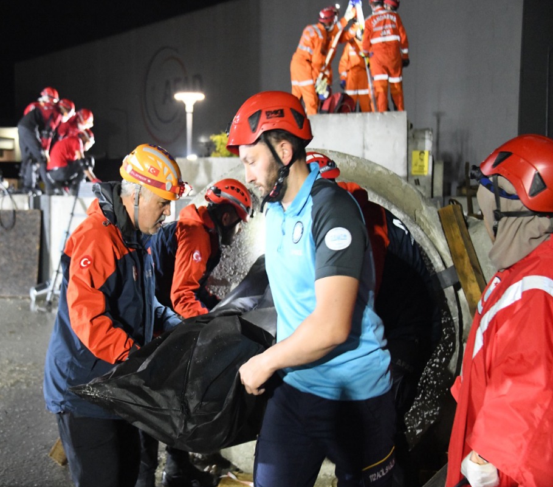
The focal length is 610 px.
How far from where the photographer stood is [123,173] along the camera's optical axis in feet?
9.04

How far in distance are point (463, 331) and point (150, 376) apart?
8.23 feet

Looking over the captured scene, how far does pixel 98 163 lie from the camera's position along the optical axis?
2143cm

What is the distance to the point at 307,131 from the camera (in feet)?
6.75

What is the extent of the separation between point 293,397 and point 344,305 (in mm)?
493

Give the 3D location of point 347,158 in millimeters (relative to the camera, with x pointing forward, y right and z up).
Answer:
(4375, 513, 611)

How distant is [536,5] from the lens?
11901mm

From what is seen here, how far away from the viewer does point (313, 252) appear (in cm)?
187

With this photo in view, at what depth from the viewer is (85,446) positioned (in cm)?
256

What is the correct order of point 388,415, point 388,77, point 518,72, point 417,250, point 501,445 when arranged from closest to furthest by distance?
point 501,445, point 388,415, point 417,250, point 388,77, point 518,72

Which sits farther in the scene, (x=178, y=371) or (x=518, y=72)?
(x=518, y=72)

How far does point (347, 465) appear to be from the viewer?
2.05 m

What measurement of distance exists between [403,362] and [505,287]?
163 cm

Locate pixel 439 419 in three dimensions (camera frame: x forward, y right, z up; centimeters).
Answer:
(394, 106, -114)

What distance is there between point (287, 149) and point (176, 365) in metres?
0.91

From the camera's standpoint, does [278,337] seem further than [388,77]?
No

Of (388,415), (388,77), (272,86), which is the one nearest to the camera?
(388,415)

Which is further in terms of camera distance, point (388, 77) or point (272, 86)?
point (272, 86)

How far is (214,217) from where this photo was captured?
13.2ft

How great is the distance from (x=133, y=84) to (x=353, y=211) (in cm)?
2018

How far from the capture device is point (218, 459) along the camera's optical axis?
4030mm

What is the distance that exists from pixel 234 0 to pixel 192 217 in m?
15.4

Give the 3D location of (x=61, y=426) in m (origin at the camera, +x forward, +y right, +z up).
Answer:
(2.62, -0.92, -0.79)
